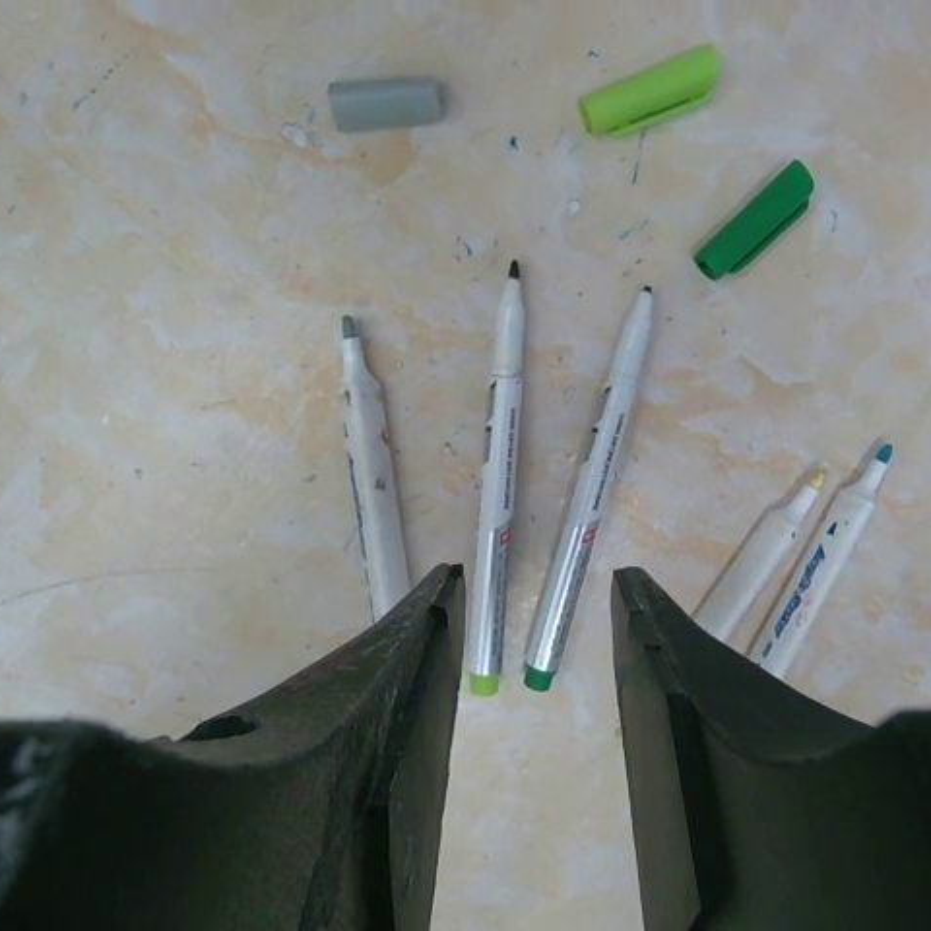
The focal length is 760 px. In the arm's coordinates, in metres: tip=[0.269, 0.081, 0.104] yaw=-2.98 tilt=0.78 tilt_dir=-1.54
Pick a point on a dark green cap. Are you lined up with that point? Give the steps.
Dark green cap: at (782, 202)
Going straight down, the gripper lands at: (510, 510)
Offset right in the picture ≈ 0.081 m
Offset up in the picture ≈ 0.094 m
Picture right, in the arm's axes = (cos(yaw), sin(yaw)) = (cos(-2.98), sin(-2.98)) = (-0.987, -0.161)
Picture up, in the arm's axes = (-sin(yaw), cos(yaw)) = (0.161, -0.987)
Move = offset right × picture right + offset up × picture up = 0.081 × (-0.987, -0.161) + 0.094 × (0.161, -0.987) = (-0.065, -0.106) m
New position = tip + move = (0.269, 0.081) + (-0.065, -0.106) = (0.204, -0.025) m
Distance to move = √((-0.065)² + (-0.106)²) = 0.124 m
Lined up (within 0.02 m)? 0.124 ≥ 0.02, so no
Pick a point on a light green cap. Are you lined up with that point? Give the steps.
Light green cap: at (674, 86)
Going straight down, the gripper lands at: (510, 510)
Offset right in the picture ≈ 0.047 m
Offset up in the picture ≈ 0.125 m
Picture right, in the arm's axes = (cos(yaw), sin(yaw)) = (cos(-2.98), sin(-2.98)) = (-0.987, -0.161)
Picture up, in the arm's axes = (-sin(yaw), cos(yaw)) = (0.161, -0.987)
Move = offset right × picture right + offset up × picture up = 0.047 × (-0.987, -0.161) + 0.125 × (0.161, -0.987) = (-0.026, -0.131) m
New position = tip + move = (0.269, 0.081) + (-0.026, -0.131) = (0.243, -0.050) m
Distance to move = √((-0.026)² + (-0.131)²) = 0.134 m
Lined up (within 0.02 m)? 0.134 ≥ 0.02, so no
